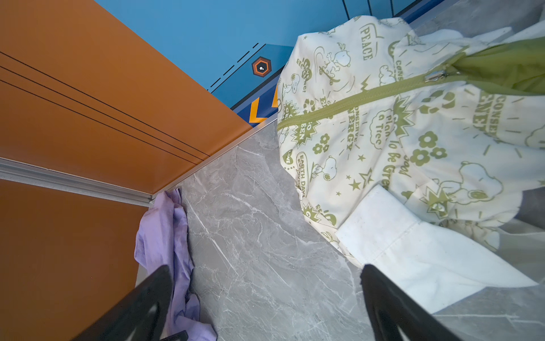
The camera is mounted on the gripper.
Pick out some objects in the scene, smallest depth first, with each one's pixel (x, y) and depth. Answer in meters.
1. white cloth: [438, 267], 0.195 m
2. purple cloth: [162, 234], 0.575 m

